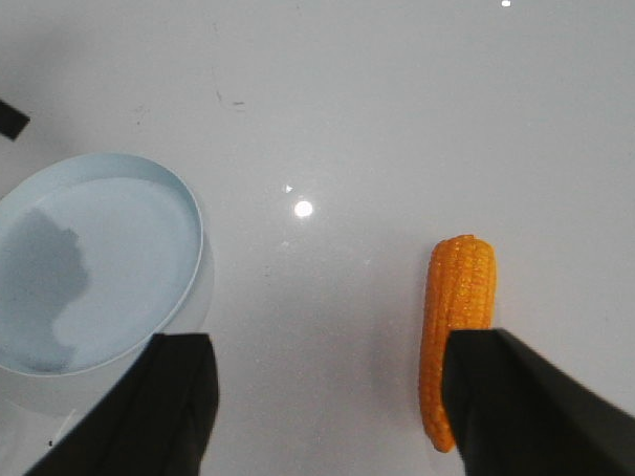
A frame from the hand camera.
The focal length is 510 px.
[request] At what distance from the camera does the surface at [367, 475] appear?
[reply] About 32.3 cm.
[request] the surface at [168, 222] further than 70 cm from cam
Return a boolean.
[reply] false
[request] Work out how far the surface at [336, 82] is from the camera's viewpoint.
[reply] About 47.7 cm.
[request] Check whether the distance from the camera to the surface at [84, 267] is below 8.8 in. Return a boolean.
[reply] false
